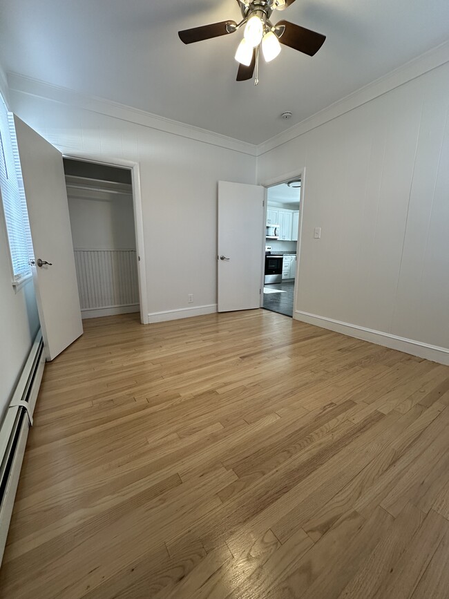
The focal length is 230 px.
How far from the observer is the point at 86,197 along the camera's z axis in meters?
3.27

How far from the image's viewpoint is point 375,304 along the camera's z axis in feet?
8.06

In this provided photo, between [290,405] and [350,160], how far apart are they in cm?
259

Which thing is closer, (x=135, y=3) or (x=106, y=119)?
(x=135, y=3)

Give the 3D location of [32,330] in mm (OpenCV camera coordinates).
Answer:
(-1764, 286, 2143)

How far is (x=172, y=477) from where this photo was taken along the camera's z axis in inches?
40.7

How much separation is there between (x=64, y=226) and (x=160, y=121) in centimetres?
174

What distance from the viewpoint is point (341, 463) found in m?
1.10

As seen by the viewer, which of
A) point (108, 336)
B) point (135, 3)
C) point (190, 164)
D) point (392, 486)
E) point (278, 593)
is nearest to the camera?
point (278, 593)

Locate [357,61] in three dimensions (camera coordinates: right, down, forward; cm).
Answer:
(113, -202, 198)

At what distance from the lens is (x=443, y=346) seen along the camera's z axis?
2.02 metres

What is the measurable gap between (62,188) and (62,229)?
44cm

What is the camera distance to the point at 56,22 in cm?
163

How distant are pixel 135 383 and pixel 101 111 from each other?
9.49 ft

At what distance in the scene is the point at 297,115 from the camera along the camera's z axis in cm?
279

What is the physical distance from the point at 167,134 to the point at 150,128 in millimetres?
220

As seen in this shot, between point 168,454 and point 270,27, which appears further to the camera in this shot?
point 270,27

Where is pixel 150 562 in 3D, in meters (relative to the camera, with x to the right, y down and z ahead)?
(-0.24, 0.84, 0.75)

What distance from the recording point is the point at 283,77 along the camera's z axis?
215 centimetres

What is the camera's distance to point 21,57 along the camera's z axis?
196cm

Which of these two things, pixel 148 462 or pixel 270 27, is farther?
pixel 270 27

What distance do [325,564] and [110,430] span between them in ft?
3.70

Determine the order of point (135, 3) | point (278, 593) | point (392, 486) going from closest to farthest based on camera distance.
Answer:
point (278, 593), point (392, 486), point (135, 3)
